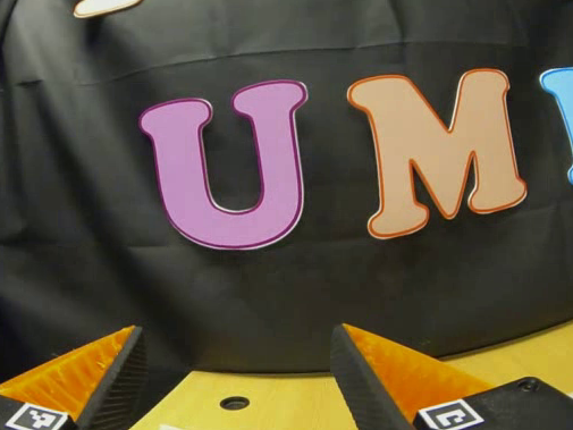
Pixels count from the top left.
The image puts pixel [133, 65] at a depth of 598 millimetres.
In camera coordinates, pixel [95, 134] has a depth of 609 millimetres.
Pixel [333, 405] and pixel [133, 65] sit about 801 millimetres from each other.
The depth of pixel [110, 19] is 590 millimetres.
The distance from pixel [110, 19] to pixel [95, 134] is 291 millimetres.
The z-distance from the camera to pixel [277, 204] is 615 millimetres.
